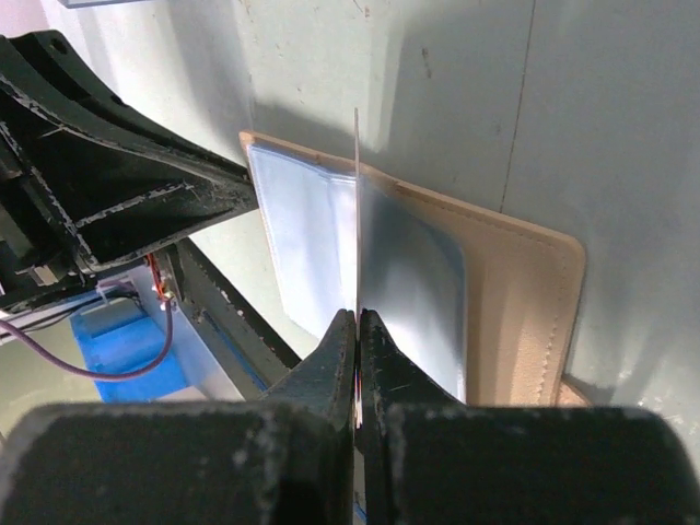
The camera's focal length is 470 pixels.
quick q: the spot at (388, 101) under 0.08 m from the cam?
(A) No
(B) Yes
A

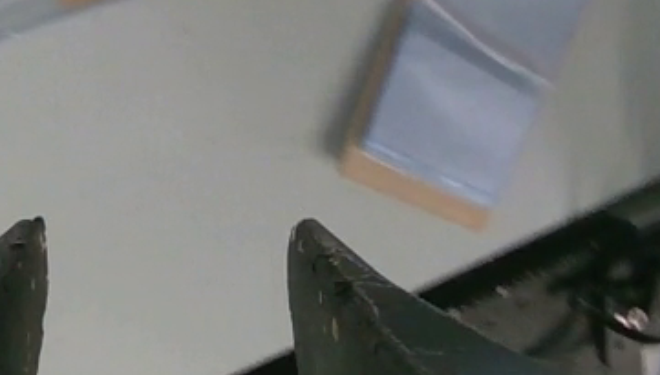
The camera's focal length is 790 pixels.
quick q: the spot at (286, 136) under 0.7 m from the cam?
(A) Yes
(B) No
A

